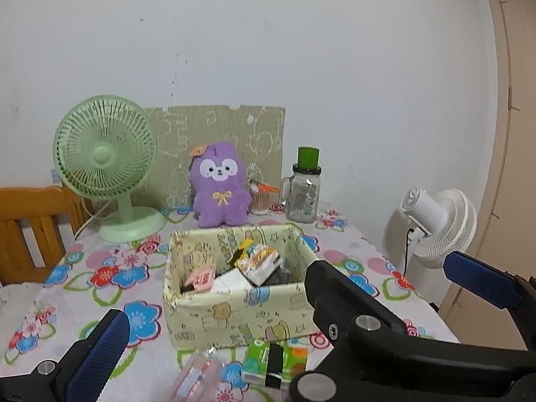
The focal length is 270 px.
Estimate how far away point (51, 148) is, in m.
0.591
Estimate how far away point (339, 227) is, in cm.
63.8
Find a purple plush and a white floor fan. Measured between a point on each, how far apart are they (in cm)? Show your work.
Purple plush: pixel (220, 190), depth ~ 60.9 cm
White floor fan: pixel (442, 228), depth ~ 66.3 cm
Difference across the image ~ 69.8 cm
Depth difference = 66.3 - 60.9 = 5.4 cm
Total distance = sqrt(difference across the image**2 + depth difference**2) = sqrt(69.8**2 + 5.4**2) = 70.0 cm
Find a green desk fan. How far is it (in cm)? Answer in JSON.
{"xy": [106, 164], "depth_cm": 43.8}
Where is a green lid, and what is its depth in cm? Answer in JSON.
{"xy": [308, 159], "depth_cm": 59.2}
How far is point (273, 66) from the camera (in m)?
0.593
